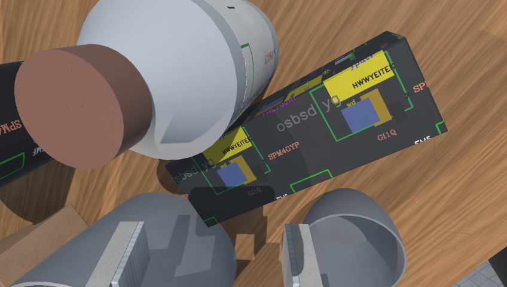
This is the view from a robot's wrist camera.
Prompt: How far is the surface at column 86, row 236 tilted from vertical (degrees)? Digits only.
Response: 4

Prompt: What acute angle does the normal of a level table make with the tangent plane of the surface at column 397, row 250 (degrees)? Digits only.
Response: 7

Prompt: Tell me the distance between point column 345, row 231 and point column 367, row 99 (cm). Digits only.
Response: 11.1

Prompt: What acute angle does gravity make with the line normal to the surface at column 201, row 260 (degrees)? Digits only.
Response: 85

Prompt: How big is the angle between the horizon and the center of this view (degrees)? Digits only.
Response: 64

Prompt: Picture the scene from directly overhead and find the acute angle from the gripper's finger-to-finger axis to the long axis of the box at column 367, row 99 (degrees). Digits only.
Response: 33

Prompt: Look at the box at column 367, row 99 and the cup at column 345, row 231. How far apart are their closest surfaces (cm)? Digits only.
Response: 2.1

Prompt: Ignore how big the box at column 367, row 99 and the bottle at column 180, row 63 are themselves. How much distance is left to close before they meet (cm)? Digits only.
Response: 0.4

